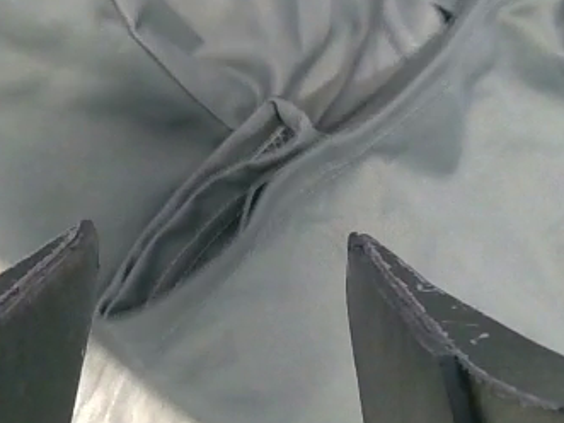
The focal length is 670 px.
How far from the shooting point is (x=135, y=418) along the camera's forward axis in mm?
235

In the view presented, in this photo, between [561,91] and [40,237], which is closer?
[40,237]

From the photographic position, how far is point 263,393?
0.831 feet

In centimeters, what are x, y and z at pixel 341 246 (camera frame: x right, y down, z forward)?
(2.3, 1.3, 26.3)

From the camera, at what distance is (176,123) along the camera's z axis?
0.24 metres

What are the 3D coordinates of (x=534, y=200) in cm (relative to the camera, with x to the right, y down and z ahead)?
(11.2, -0.5, 30.2)

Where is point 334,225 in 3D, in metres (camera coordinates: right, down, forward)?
(0.020, 0.005, 0.259)

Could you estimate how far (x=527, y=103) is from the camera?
0.29m

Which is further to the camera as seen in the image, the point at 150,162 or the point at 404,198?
the point at 404,198

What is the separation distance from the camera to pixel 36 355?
107 millimetres

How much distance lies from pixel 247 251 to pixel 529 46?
152 millimetres

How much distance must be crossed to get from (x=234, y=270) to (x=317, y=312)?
0.04 meters

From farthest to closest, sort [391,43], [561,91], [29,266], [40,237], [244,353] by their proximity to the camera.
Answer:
[561,91] > [391,43] > [244,353] > [40,237] > [29,266]

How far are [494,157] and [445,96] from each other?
37mm

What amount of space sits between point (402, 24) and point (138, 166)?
0.405 feet

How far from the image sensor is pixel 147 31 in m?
0.24

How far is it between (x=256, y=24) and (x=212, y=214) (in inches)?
3.07

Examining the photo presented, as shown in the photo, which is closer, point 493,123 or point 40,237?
point 40,237

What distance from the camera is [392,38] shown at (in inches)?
10.72

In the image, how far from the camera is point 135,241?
0.24 m

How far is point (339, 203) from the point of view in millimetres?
259

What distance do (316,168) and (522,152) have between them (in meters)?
0.10

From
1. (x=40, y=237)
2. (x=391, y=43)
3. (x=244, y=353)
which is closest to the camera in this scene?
(x=40, y=237)
